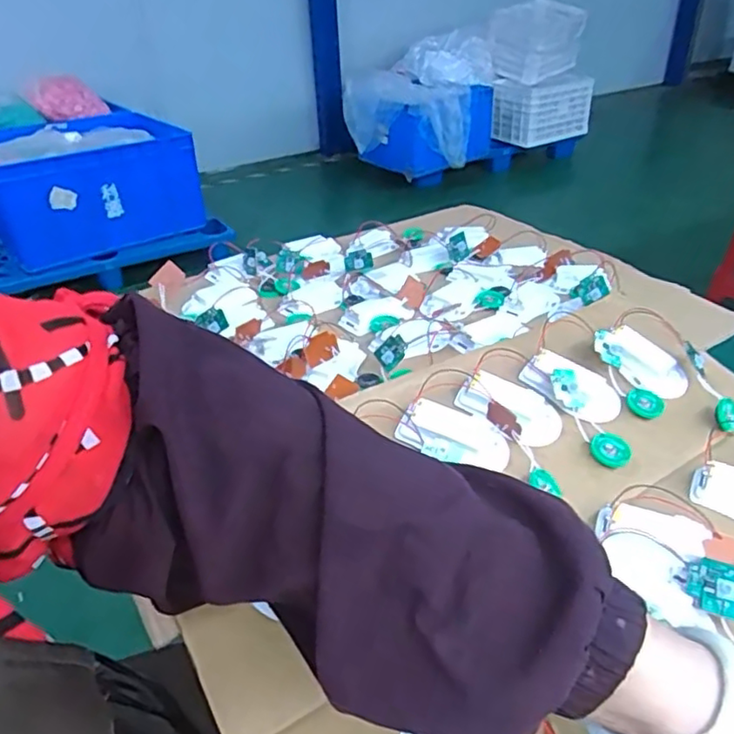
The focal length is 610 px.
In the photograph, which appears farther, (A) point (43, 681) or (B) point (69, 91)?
(B) point (69, 91)

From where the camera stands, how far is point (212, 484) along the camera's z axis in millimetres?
224

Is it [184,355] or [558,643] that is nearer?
[558,643]

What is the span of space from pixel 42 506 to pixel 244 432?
7.1 cm

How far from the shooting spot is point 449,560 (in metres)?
0.22

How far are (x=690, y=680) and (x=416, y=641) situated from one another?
0.10 metres

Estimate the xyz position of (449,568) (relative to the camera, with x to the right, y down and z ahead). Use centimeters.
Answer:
(3.0, 7.3, 22.3)

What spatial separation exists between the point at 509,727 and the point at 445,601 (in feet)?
0.14

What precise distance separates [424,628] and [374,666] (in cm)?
2.5

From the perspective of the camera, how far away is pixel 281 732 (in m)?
0.31

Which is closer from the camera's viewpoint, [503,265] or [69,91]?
[503,265]

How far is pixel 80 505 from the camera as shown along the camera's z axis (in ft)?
0.74

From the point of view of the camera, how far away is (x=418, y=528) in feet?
0.73

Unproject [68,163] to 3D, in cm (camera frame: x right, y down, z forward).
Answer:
(-107.2, -73.5, 223.4)

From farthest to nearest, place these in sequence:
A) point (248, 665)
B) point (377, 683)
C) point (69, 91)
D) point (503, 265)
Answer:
point (69, 91) > point (503, 265) > point (248, 665) > point (377, 683)

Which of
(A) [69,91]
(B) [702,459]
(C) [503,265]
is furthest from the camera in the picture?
(A) [69,91]

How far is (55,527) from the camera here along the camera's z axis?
229mm

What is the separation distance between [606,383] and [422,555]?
327 mm

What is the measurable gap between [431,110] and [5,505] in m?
2.75

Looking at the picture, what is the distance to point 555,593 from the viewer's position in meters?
0.21

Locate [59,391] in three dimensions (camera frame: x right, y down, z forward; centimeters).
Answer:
(-10.3, 0.8, 21.1)

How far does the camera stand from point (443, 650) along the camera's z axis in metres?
0.21

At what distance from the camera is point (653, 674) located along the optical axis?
20.9cm
